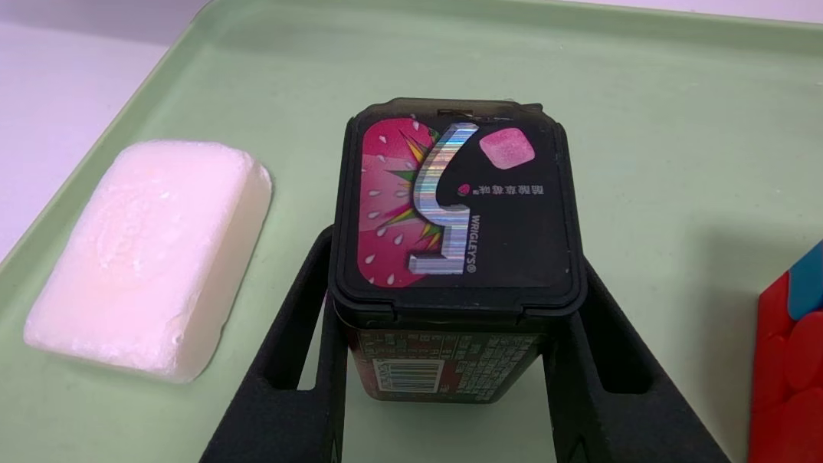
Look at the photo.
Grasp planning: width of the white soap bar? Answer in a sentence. A grasp on the white soap bar requires a jaw opening of about 6.3 centimeters.
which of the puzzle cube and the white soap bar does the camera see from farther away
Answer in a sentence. Between the puzzle cube and the white soap bar, the one lying at greater depth is the white soap bar.
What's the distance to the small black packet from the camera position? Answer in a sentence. The distance from the camera to the small black packet is 9.6 centimeters.
